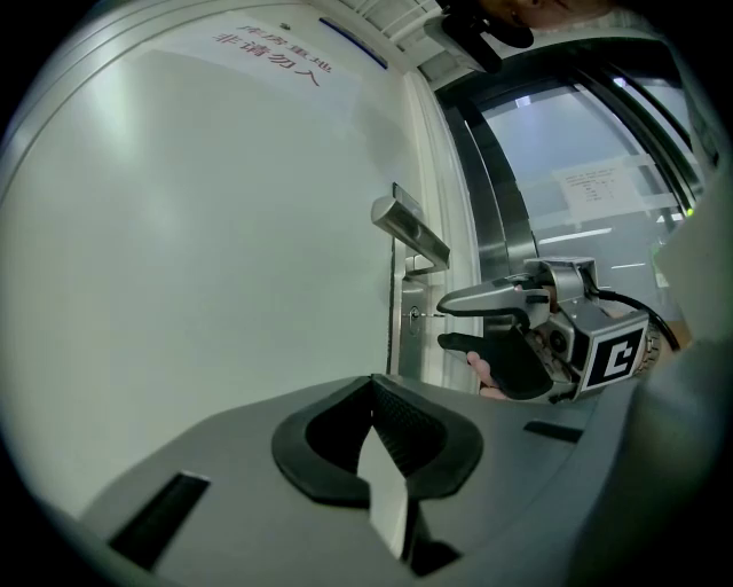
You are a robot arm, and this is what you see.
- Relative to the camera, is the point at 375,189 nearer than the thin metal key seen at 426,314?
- yes
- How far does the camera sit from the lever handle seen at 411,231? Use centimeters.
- 13.2 centimeters
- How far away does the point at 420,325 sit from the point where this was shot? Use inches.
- 9.1 inches
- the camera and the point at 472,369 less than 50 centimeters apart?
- yes
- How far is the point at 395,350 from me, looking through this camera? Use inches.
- 7.8 inches
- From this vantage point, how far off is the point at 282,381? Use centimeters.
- 11.5 centimeters
